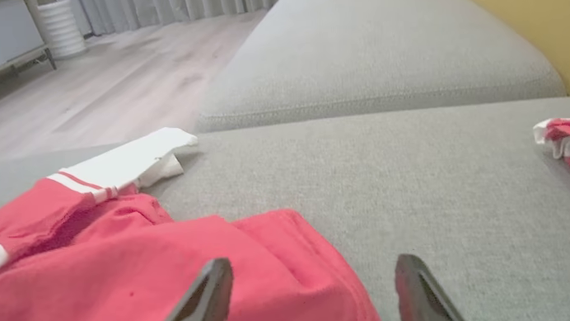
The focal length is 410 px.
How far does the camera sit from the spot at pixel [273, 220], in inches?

8.8

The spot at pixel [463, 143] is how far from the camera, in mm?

323

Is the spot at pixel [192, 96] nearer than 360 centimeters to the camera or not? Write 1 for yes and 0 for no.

1

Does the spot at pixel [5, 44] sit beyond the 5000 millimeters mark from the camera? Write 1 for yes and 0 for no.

0

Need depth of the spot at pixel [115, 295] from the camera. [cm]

19.4

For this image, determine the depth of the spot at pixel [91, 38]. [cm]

385.6

